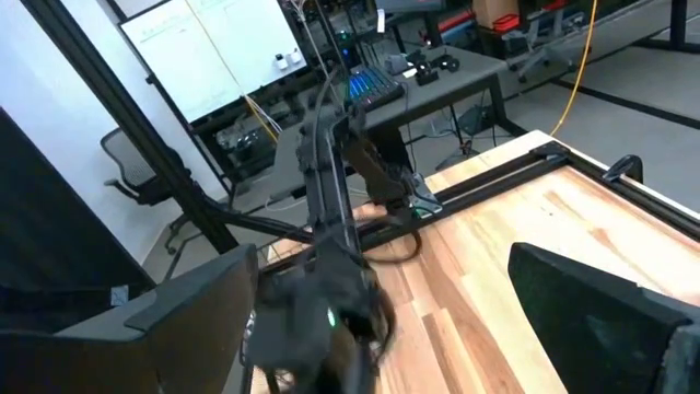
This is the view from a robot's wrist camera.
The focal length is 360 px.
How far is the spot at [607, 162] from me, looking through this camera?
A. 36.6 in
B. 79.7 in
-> B.
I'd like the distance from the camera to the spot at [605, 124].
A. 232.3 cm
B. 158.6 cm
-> A.
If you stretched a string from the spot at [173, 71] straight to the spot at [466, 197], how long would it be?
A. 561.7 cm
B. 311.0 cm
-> B.
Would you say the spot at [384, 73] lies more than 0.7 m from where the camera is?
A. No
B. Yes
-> B.
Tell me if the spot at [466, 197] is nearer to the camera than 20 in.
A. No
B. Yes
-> A.
